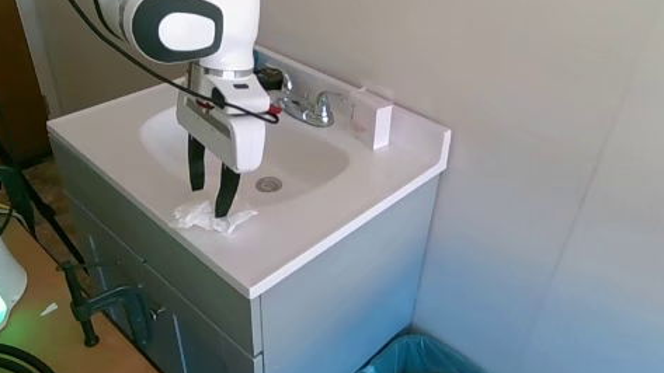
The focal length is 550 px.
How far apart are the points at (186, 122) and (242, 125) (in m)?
0.16
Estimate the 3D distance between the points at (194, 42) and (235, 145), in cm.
13.7
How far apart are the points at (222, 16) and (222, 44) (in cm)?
3.7
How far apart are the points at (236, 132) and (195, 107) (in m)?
0.13
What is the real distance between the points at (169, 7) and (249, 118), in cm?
16.7
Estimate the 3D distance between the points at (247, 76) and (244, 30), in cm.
6.4
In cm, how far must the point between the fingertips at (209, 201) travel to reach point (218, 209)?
5.1
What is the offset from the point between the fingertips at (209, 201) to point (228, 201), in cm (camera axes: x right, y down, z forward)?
3.6, -0.1, -4.3
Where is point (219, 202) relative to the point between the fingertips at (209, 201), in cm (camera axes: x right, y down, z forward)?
2.5, 0.1, -5.1
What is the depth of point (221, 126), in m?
0.75
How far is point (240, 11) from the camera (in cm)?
69.7
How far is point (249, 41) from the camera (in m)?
0.73
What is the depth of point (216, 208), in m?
0.81
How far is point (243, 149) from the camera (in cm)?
72.1
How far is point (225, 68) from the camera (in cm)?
72.1
